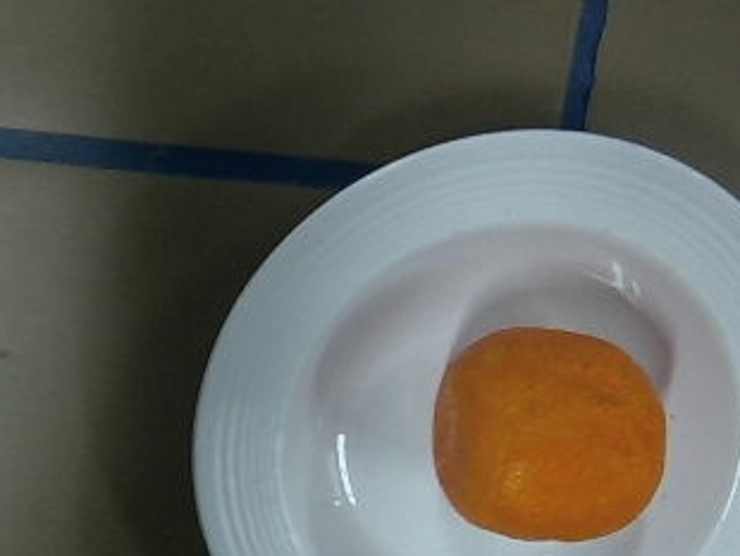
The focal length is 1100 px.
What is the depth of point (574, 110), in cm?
38.9
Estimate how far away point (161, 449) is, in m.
0.414
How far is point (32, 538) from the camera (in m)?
0.418
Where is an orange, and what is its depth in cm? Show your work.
Pixel: (550, 418)
Endpoints: (433, 433), (664, 433)
Apparent span = 664 - 433 = 231 px
True span ≈ 7.6 cm
Depth = focal length × true span / apparent span = 1100 × 7.6 / 231 = 36.2 cm
